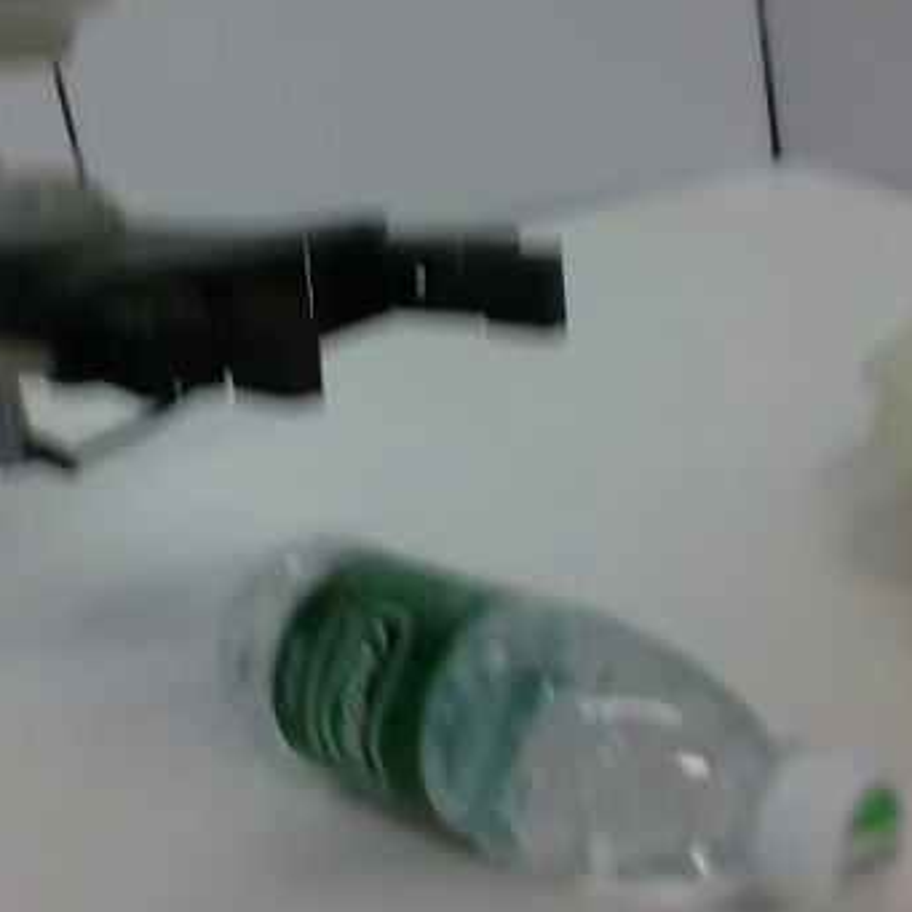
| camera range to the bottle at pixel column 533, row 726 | 36 cm |
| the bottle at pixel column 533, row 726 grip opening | 6 cm |
